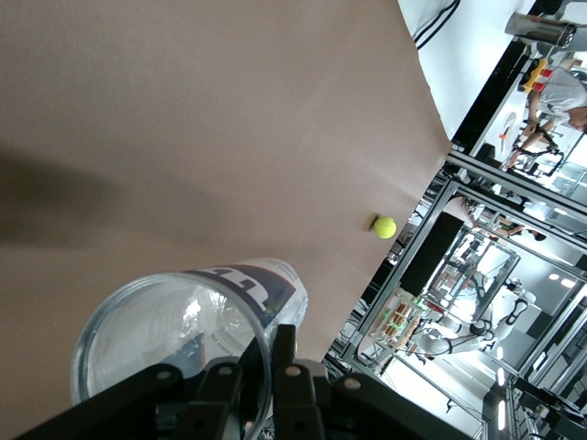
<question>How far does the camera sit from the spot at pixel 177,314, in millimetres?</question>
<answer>About 203 mm</answer>
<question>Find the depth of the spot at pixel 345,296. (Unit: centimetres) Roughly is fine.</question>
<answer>About 128 cm</answer>
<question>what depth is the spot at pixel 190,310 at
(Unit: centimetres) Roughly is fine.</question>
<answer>About 21 cm</answer>
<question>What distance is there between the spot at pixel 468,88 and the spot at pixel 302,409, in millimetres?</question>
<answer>About 1289 mm</answer>
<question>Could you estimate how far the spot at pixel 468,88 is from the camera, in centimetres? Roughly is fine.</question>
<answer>About 115 cm</answer>
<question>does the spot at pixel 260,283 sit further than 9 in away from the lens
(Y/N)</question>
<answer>N</answer>
